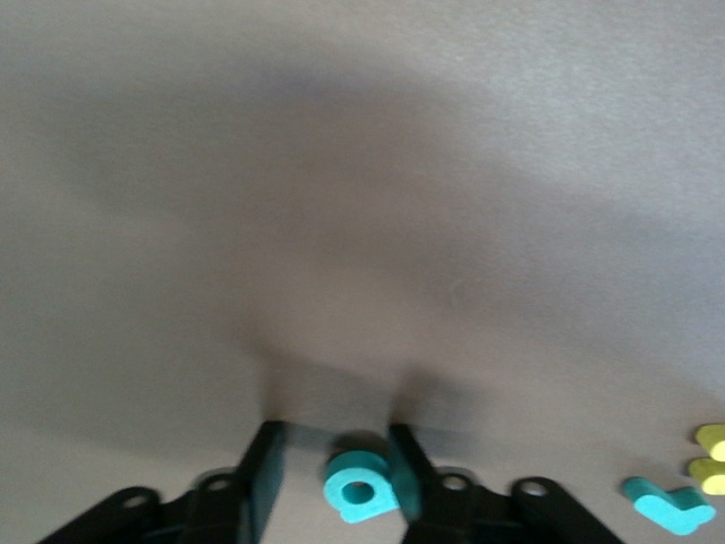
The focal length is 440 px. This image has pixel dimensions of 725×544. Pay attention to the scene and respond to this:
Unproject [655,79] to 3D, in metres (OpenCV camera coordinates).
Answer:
(0.071, -0.048, 0.106)

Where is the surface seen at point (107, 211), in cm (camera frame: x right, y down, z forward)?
(-7.5, -1.9, 12.6)

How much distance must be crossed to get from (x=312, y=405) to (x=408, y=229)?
0.225ft

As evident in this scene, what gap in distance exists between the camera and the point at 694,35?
10.2cm

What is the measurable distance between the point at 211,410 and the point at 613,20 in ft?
0.532

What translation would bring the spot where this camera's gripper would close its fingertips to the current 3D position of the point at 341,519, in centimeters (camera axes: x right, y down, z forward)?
(0.1, 3.1, 0.4)

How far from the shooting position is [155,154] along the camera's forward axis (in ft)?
0.392

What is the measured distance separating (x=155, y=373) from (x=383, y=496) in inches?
3.48

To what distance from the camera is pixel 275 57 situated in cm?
10.9

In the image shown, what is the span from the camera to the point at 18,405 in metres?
0.156

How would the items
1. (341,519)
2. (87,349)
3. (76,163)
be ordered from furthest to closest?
1. (341,519)
2. (87,349)
3. (76,163)

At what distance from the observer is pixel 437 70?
10.8cm

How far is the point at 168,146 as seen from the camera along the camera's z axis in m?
0.119

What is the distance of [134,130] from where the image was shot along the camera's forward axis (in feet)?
0.386

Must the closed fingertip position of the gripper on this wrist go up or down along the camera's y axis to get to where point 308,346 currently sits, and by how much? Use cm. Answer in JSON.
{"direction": "up", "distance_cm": 4.0}

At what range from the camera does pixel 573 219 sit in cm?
12.0

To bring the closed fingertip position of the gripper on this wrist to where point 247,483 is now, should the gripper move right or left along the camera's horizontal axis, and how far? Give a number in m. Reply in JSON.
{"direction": "left", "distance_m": 0.023}

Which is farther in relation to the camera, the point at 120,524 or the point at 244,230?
the point at 244,230

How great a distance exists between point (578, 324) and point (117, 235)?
0.140 meters

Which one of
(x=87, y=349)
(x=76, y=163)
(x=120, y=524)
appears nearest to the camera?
(x=120, y=524)

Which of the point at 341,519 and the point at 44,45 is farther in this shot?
the point at 341,519

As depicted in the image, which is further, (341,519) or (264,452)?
(341,519)

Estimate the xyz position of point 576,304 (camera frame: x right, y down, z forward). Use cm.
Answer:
(6.2, 0.8, 12.9)

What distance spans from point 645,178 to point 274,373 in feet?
0.401

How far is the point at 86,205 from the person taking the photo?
0.126 metres

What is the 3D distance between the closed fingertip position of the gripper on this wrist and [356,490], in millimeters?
18

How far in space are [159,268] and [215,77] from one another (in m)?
0.058
